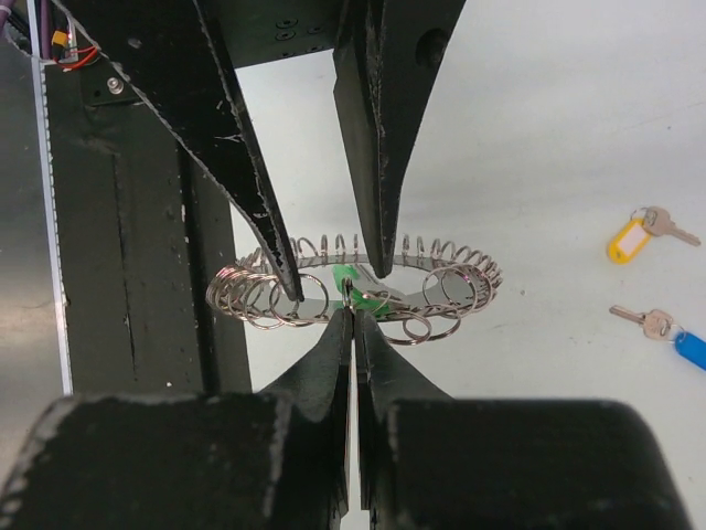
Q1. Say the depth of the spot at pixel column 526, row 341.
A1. That's 37.5 centimetres.

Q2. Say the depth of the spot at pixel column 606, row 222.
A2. That's 37.6 centimetres.

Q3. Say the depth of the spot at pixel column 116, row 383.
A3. That's 38.6 centimetres.

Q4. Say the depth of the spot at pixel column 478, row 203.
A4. That's 38.2 centimetres.

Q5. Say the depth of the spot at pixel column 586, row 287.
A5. That's 37.5 centimetres.

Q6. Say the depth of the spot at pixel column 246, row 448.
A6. That's 3.2 centimetres.

